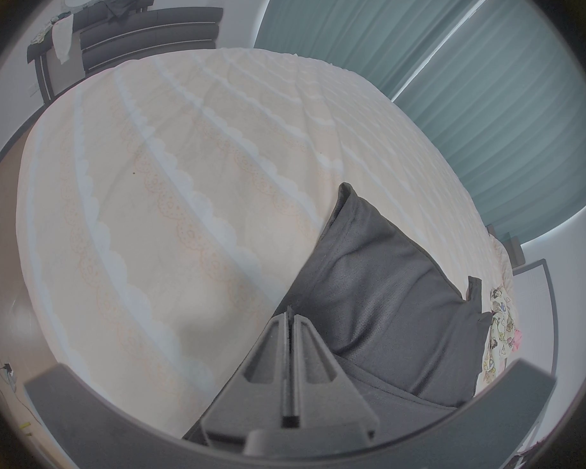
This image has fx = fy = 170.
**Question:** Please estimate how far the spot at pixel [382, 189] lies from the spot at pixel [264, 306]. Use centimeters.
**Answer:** About 23.2 centimeters, straight-line.

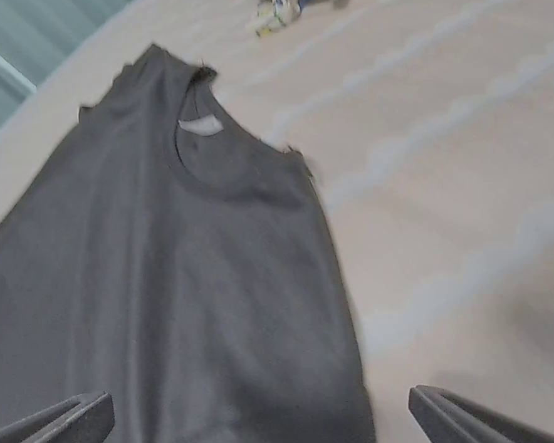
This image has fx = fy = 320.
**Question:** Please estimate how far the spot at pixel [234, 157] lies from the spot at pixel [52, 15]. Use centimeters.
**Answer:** About 161.8 centimeters, straight-line.

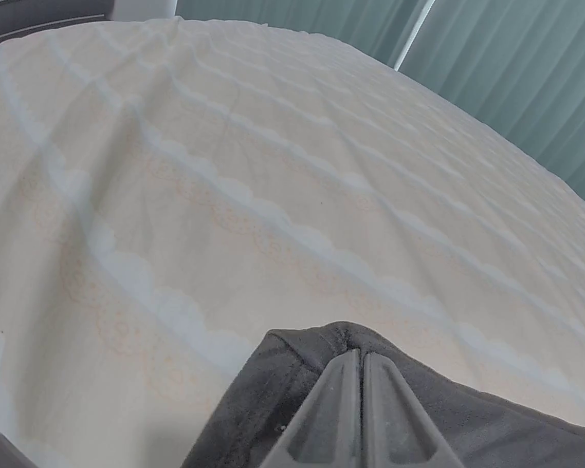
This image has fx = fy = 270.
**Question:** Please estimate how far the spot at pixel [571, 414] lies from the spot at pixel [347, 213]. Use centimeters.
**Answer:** About 22.1 centimeters, straight-line.

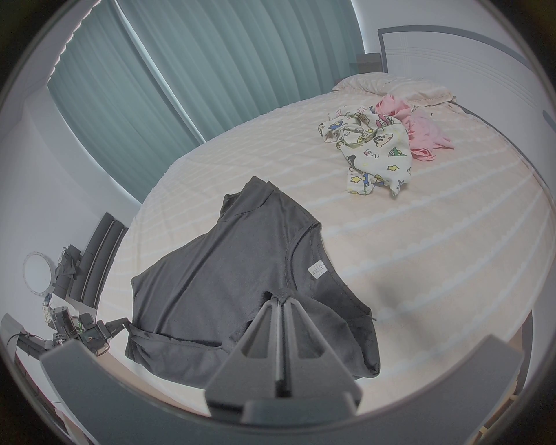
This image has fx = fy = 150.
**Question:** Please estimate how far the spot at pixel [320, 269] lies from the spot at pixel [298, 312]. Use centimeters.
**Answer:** About 15.7 centimeters, straight-line.

